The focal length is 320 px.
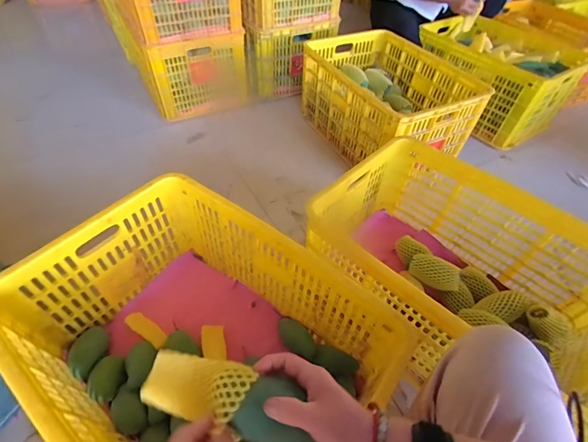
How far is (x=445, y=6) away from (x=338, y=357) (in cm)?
171.0

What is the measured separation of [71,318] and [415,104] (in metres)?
1.493

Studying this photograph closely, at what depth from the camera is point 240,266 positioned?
80.0cm

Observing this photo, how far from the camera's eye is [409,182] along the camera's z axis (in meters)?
0.940

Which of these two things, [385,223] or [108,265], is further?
[385,223]

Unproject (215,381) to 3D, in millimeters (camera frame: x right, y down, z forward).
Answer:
(-84, 172, 344)

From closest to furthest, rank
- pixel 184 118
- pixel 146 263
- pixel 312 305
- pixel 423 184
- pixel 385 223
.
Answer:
pixel 312 305 < pixel 146 263 < pixel 423 184 < pixel 385 223 < pixel 184 118

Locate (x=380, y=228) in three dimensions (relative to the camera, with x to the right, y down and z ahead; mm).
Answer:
(281, 25, 1048)

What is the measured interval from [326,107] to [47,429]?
126.0 cm

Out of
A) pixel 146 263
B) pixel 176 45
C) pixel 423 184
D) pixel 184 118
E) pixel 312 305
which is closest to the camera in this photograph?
pixel 312 305

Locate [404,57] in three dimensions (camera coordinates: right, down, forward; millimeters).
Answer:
(487, -717, 1412)

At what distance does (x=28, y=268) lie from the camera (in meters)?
0.566

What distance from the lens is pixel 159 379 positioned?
1.133ft

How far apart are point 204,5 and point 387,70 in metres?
0.843

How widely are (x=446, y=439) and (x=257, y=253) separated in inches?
18.85

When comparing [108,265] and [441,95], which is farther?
[441,95]

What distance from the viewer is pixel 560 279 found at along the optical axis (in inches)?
31.12

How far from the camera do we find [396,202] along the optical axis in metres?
1.014

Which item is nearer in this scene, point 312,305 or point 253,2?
point 312,305

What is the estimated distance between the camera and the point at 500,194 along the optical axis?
2.524ft

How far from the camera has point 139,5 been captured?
1126 millimetres

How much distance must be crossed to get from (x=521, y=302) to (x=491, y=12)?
5.264ft

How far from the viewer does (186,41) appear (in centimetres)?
128.3
